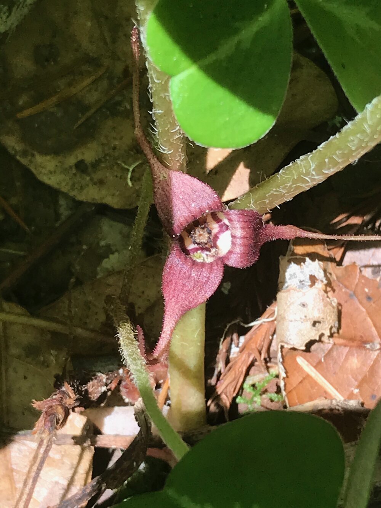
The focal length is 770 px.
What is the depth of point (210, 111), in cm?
11.8
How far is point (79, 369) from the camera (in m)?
0.17
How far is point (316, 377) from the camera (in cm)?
15.9
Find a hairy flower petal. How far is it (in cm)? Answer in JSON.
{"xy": [185, 290], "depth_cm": 13.3}
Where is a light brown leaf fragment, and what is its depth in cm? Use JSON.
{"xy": [304, 303], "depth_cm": 16.0}
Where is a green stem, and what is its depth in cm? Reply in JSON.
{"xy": [196, 317], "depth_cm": 14.6}
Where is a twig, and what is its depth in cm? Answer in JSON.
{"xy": [61, 95], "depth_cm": 16.0}
